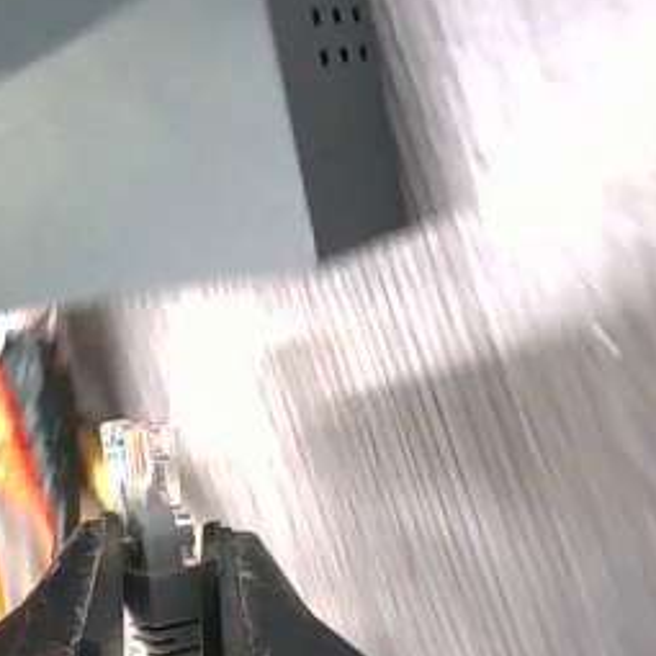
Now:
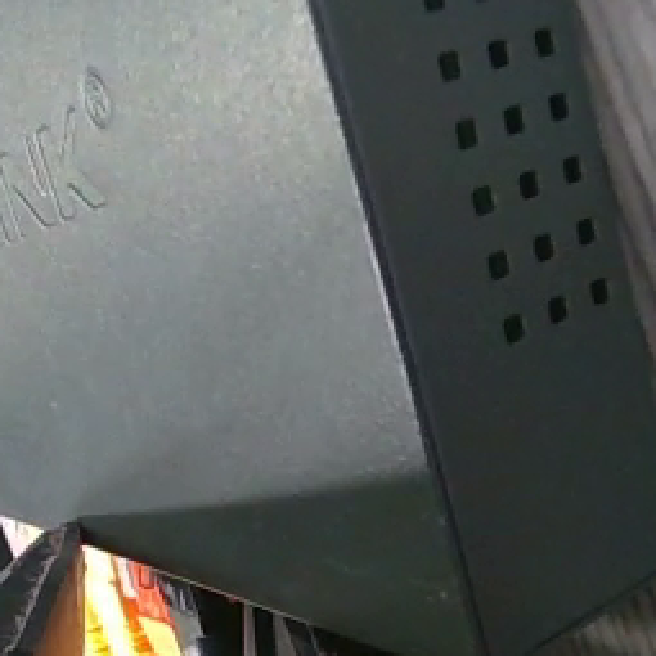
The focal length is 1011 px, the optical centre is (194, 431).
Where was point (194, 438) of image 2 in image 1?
[88, 181]
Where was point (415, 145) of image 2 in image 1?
out of view
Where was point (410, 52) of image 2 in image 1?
out of view
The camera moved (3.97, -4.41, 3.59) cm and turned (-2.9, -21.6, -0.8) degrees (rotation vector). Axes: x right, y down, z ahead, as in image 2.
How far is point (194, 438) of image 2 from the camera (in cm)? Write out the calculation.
Match in image 1: (88, 181)
Lens distortion: small
With the camera's turn undone = (88, 181) rotated by (2.9, 21.6, 0.8) degrees = (482, 117)
Parallax in y = 117 - 438 = -321 px
Pixels from centre = 117 - 431 = -314 px
Depth = (focal length * move down - pixels from centre * move ahead) / parallax = (1011 * (-4.41) - (-314) * 3.59) / (-321) = (-4458.51 - (-1127.26)) / (-321) = -3331.25 / (-321) = 10.4 cm
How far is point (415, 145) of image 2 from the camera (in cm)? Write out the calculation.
Match in image 1: out of view, so can't triangulate
Estimated depth: about 7.2 cm
